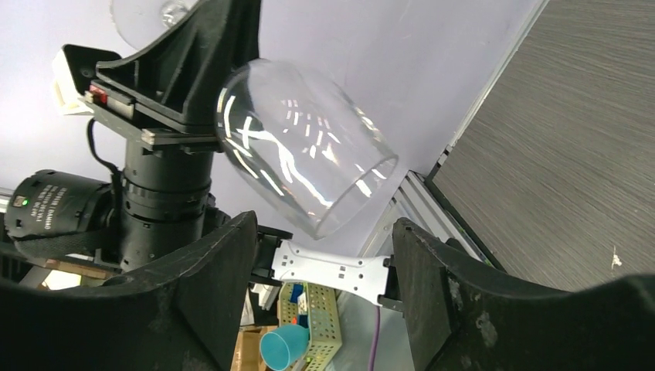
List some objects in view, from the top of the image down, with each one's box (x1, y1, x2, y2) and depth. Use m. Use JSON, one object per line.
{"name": "yellow plastic basket", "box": [278, 284, 342, 371], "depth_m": 0.749}
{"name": "blue cup", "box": [260, 325, 309, 371], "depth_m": 0.732}

